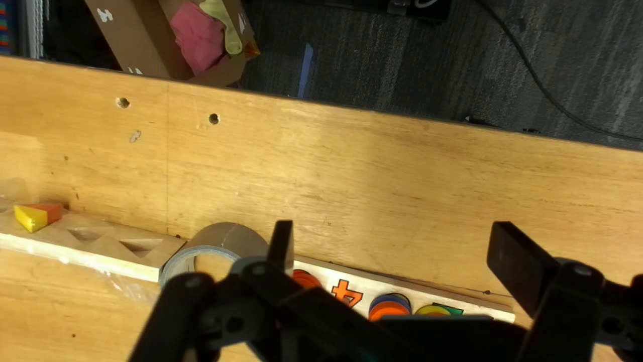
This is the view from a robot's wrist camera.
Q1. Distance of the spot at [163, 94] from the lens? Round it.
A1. The camera is 31 cm from the spot at [163, 94].

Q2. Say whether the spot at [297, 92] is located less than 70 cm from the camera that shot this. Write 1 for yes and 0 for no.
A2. 0

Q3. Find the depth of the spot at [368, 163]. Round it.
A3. 31 cm or so.

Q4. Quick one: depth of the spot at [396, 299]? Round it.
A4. I'd say 32 cm.

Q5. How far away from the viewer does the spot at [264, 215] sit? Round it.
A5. The depth is 33 cm.

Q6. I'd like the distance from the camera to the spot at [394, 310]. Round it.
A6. Approximately 31 cm.

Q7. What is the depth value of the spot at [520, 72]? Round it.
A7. Depth: 111 cm.

